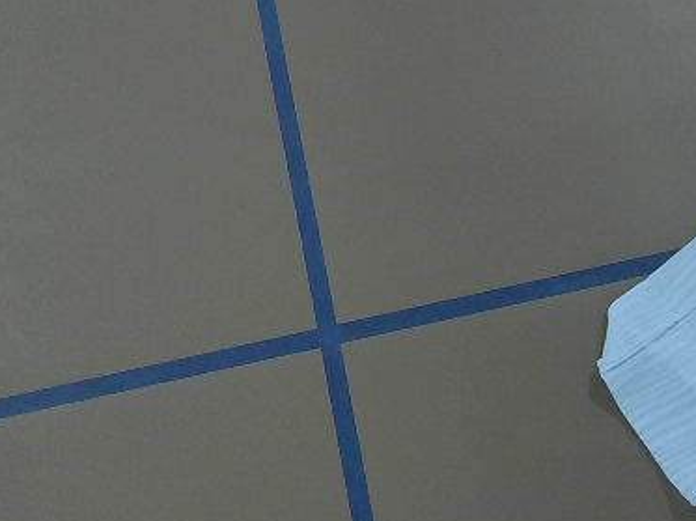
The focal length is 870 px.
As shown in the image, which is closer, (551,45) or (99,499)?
(99,499)

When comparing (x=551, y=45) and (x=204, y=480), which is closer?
(x=204, y=480)

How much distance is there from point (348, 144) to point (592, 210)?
5.30 inches

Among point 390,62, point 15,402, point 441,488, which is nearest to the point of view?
point 441,488

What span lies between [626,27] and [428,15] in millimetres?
111

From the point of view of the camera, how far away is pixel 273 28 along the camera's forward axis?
19.39 inches

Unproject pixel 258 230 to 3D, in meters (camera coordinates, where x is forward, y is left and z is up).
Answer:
(0.459, 0.046, 0.016)

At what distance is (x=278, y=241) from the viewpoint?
45.7 cm

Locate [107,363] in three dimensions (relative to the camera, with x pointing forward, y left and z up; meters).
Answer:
(0.448, 0.118, -0.051)

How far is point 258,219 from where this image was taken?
0.46m

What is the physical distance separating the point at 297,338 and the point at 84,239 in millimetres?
124

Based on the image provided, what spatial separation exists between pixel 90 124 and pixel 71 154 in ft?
0.06

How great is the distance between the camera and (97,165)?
47.9cm

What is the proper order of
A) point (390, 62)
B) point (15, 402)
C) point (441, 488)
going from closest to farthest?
point (441, 488) < point (15, 402) < point (390, 62)

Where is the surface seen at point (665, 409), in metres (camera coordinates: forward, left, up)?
(0.408, -0.153, -0.072)

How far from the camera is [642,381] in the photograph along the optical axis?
411 millimetres

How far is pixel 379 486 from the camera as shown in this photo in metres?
0.42

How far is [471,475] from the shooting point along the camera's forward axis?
41.3 centimetres

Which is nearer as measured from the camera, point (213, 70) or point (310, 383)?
point (310, 383)

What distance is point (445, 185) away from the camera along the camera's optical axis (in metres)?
0.46

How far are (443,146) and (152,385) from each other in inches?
7.56

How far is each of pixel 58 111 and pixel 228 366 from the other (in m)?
0.17

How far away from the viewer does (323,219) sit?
0.46 metres
